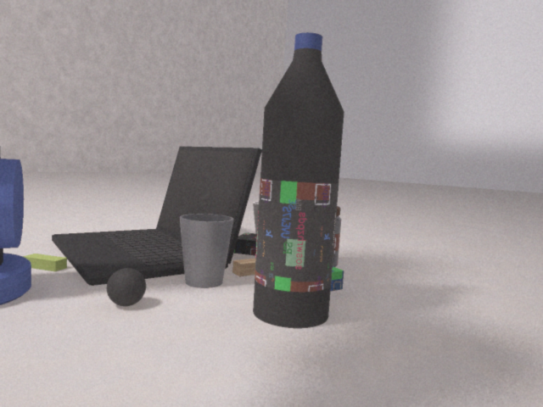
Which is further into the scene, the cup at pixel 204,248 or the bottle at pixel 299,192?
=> the cup
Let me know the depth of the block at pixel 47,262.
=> about 580 mm
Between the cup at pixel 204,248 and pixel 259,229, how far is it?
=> about 114 mm
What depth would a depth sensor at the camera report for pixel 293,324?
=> about 431 mm
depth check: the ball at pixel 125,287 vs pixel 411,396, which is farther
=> the ball at pixel 125,287
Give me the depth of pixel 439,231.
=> about 1177 mm
